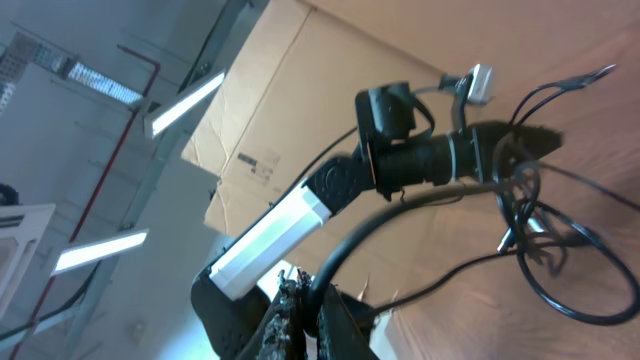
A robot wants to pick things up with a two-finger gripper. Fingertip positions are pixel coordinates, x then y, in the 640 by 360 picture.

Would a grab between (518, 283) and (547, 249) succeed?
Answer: Yes

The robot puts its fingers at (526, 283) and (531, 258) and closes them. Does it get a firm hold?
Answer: Yes

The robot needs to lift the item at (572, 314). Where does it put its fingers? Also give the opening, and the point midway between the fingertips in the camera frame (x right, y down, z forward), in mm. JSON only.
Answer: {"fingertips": [[517, 312], [541, 249]], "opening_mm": 89, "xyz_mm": [284, 137, 430]}

